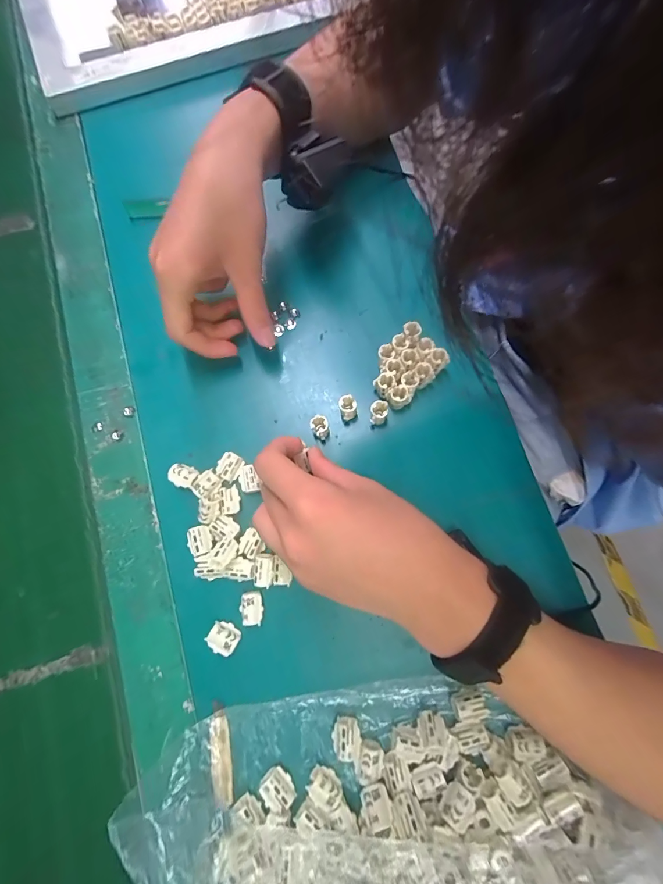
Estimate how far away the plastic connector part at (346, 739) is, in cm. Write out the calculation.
Edges: (343, 715), (350, 763)
Physical size ≈ 3.3 cm
Size in the image = √((350 - 343)² + (763 - 715)²) = 49 px
Focal length ≈ 370 px
Distance = focal length × physical size / size in the image = 370 × 3.3 / 49 = 24.9 cm
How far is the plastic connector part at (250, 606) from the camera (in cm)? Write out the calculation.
Edges: (251, 591), (251, 627)
Physical size ≈ 2.7 cm
Size in the image = 627 - 591 = 36 px
Distance = focal length × physical size / size in the image = 370 × 2.7 / 36 = 27.8 cm
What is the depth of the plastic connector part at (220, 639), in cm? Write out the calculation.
Edges: (233, 623), (213, 653)
Physical size ≈ 2.6 cm
Size in the image = √((233 - 213)² + (653 - 623)²) = 36 px
Distance = focal length × physical size / size in the image = 370 × 2.6 / 36 = 26.7 cm
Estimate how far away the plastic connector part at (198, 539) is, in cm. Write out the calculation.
Edges: (199, 525), (199, 556)
Physical size ≈ 2.5 cm
Size in the image = 556 - 525 = 31 px
Distance = focal length × physical size / size in the image = 370 × 2.5 / 31 = 29.8 cm
